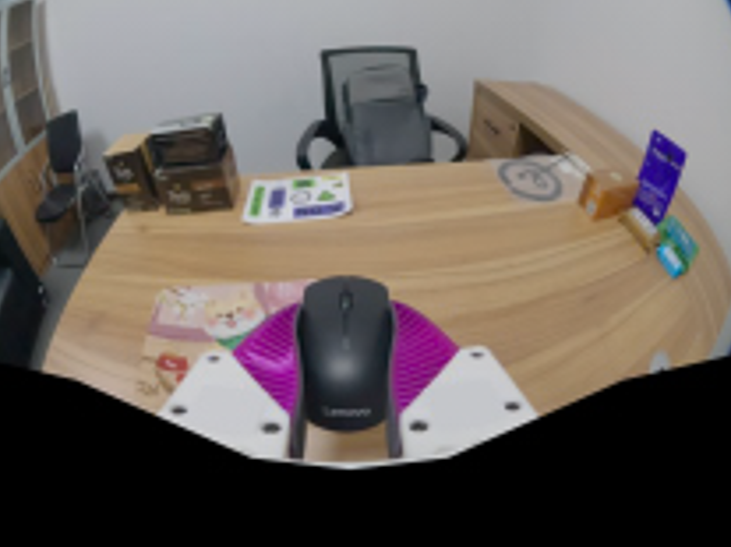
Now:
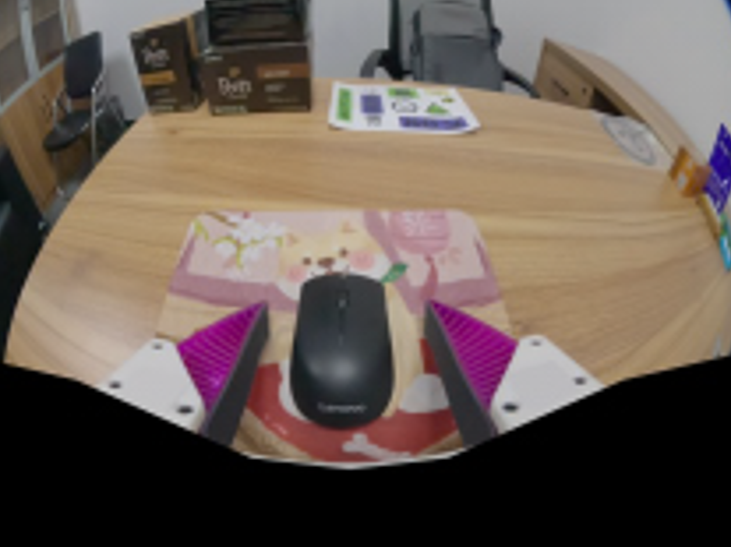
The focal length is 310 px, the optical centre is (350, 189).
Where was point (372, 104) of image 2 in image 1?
[278, 198]
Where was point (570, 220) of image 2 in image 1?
[414, 276]
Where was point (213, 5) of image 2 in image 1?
[156, 139]
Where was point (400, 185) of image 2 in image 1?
[282, 263]
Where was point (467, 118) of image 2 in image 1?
[346, 201]
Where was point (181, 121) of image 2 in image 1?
[148, 220]
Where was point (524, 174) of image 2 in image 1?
[382, 243]
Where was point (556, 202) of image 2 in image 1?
[404, 263]
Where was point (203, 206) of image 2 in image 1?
[164, 283]
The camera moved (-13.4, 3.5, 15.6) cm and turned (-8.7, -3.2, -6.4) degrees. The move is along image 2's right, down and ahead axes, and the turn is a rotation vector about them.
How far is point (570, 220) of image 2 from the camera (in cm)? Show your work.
Match in image 1: (414, 276)
Lens distortion: too large to triangulate
Depth by eye ≈ 27.0 cm
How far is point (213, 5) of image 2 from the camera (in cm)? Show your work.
Match in image 1: (156, 139)
Lens distortion: too large to triangulate
Depth by eye ≈ 31.5 cm
